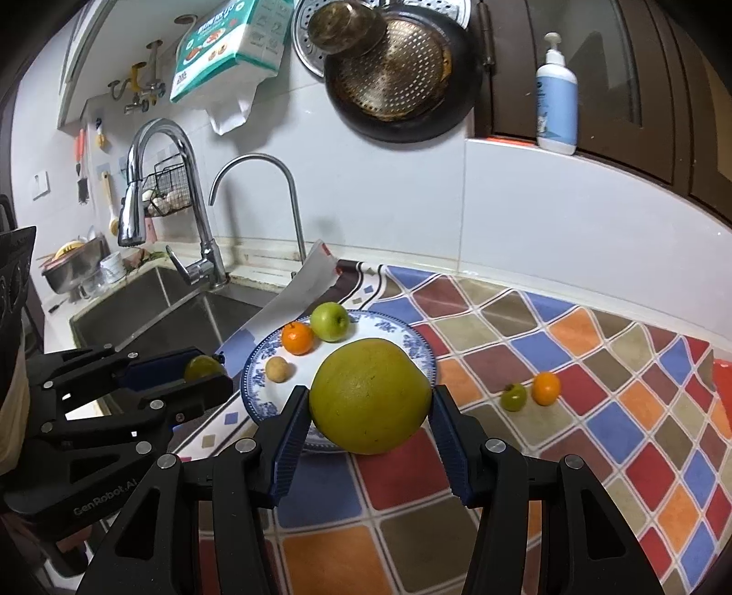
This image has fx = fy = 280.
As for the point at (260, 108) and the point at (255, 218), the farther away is the point at (255, 218).
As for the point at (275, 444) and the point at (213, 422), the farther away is the point at (213, 422).
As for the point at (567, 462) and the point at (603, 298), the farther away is the point at (603, 298).
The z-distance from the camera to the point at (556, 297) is 35 cm.
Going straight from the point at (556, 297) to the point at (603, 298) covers 9 cm.
